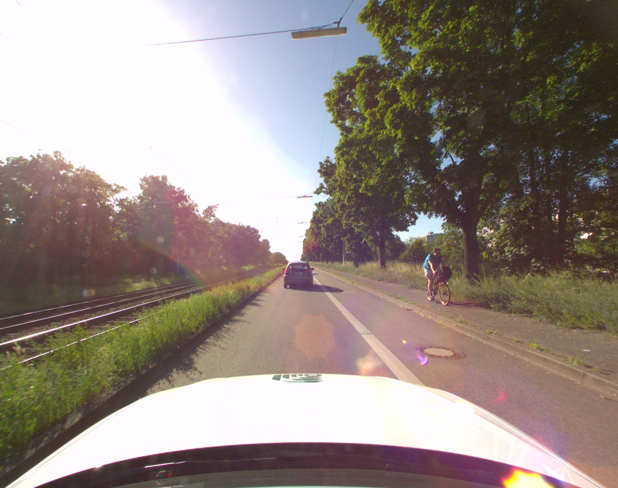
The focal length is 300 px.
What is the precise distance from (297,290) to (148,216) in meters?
30.4

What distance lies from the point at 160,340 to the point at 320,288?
40.8 ft

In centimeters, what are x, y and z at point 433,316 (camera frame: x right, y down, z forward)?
(324, 190, 810)

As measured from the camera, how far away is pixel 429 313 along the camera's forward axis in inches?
331

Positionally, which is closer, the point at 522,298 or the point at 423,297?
the point at 522,298

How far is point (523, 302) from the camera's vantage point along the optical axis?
7008mm

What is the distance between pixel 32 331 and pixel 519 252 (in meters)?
18.0

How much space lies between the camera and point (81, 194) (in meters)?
26.5

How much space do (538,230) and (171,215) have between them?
3640 centimetres

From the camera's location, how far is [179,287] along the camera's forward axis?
68.4ft

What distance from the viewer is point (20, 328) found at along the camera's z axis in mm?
7399

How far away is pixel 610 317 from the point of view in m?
5.14

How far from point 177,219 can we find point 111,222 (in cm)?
973

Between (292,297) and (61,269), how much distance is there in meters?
32.9

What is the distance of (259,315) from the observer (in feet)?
28.3

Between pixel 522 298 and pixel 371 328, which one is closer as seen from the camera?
pixel 371 328

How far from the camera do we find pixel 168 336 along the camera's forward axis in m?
4.92

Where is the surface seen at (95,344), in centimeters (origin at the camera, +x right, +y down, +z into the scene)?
(-329, 153, 441)

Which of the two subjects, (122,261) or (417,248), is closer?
(122,261)

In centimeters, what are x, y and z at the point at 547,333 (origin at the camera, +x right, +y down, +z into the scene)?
(427, 160, 563)

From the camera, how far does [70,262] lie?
105ft

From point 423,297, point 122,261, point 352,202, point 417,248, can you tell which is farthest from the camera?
point 417,248

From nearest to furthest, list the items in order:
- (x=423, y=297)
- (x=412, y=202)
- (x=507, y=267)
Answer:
(x=423, y=297)
(x=412, y=202)
(x=507, y=267)
